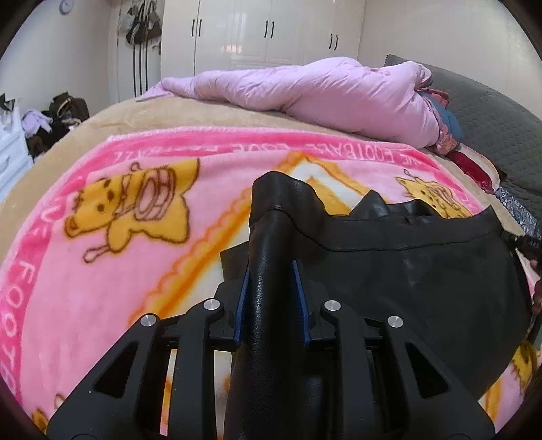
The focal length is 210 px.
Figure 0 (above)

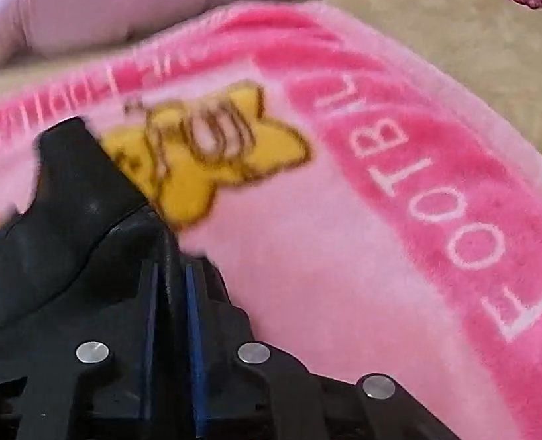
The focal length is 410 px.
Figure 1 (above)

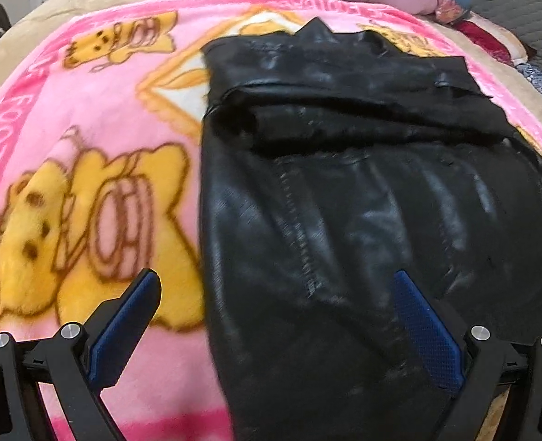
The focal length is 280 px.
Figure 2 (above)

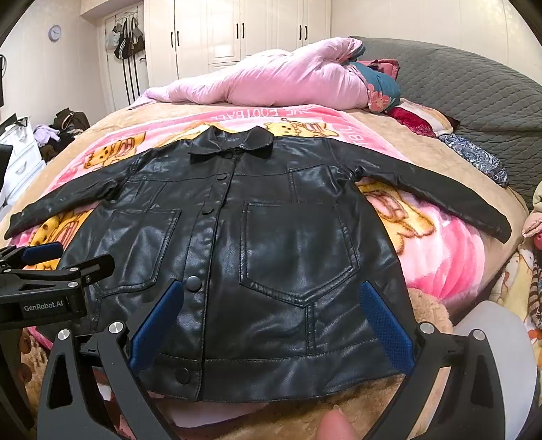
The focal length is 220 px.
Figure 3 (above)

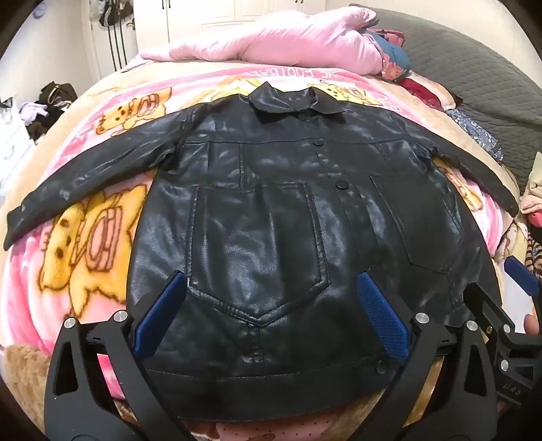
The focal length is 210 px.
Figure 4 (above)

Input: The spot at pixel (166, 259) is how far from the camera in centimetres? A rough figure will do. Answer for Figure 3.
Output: 23 cm
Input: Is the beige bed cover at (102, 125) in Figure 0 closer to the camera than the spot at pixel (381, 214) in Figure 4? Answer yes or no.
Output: no
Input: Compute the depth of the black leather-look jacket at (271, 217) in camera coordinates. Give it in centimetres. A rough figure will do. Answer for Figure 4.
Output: 21 cm
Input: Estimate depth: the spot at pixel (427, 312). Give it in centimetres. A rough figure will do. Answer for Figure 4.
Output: 17 cm
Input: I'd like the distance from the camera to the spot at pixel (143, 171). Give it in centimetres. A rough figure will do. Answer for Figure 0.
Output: 27 cm
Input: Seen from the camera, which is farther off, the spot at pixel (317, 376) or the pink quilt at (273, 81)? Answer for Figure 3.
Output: the pink quilt at (273, 81)
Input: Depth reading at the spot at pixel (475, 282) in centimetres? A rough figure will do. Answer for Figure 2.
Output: 18 cm
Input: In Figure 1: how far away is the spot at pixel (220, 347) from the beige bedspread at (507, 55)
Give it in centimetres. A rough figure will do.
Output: 47 cm
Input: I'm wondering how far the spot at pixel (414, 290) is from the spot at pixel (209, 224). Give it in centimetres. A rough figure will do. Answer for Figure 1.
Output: 14 cm
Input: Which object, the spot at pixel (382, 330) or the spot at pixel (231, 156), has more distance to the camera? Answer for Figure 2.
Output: the spot at pixel (231, 156)
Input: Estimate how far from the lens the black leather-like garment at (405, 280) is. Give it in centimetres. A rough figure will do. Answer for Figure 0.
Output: 15 cm
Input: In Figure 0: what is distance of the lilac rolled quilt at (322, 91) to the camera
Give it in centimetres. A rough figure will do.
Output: 59 cm
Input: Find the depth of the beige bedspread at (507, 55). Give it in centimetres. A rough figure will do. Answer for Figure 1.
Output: 39 cm
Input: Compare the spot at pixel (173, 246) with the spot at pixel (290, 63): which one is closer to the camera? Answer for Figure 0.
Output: the spot at pixel (173, 246)
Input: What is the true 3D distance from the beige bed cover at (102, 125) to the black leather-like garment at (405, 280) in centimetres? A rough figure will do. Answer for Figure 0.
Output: 99 cm
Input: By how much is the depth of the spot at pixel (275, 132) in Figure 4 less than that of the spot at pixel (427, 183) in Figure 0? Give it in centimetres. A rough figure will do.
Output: 7 cm
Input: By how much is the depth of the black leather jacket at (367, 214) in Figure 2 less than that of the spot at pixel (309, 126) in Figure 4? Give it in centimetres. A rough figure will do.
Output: 16 cm
